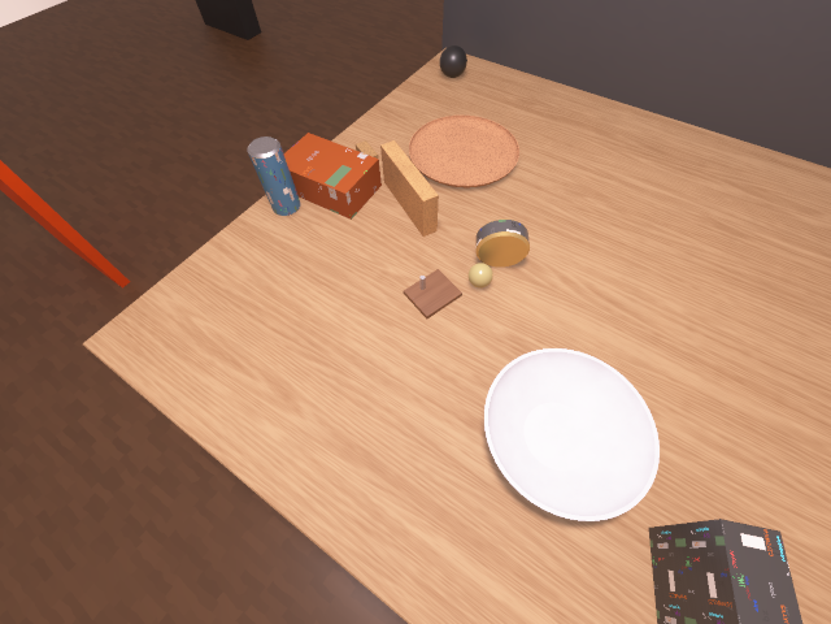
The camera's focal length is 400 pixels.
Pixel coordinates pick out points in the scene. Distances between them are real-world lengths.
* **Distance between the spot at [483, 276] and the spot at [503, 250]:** 5.5 centimetres
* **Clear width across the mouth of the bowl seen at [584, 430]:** 19.6 centimetres
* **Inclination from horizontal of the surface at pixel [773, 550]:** 0°
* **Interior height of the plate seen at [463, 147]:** 1.4 centimetres
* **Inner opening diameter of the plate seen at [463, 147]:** 22.2 centimetres
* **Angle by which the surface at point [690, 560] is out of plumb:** 0°
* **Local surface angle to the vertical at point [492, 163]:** 90°
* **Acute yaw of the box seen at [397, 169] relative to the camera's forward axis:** 26°
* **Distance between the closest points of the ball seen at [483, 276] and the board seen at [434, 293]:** 2.1 centimetres
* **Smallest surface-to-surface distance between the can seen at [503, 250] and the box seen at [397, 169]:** 8.0 centimetres
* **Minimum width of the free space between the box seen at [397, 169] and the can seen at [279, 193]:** 16.7 centimetres
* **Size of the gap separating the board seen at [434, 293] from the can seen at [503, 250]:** 6.0 centimetres
